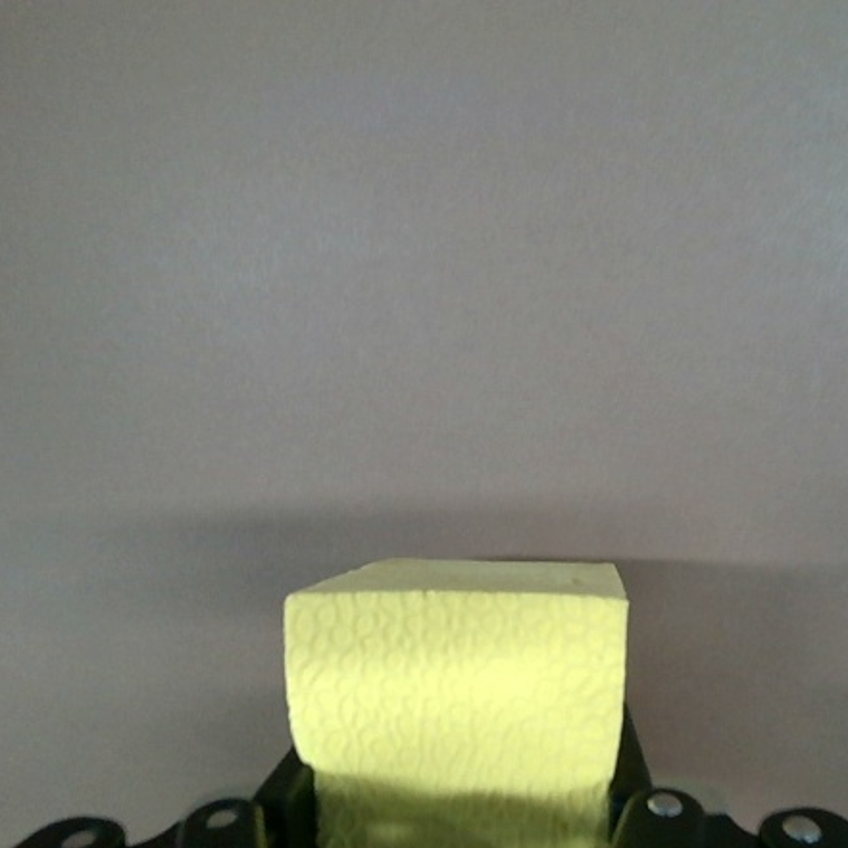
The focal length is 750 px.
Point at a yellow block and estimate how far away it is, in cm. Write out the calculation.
Pixel: (454, 687)
Opposite edges: (295, 741), (618, 741)
Apparent span = 618 - 295 = 323 px
Actual span ≈ 5.3 cm
Depth = focal length · actual span / apparent span = 750 · 5.3 / 323 = 12.3 cm
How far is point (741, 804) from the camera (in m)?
0.21
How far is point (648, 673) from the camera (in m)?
0.21
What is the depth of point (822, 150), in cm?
18.7
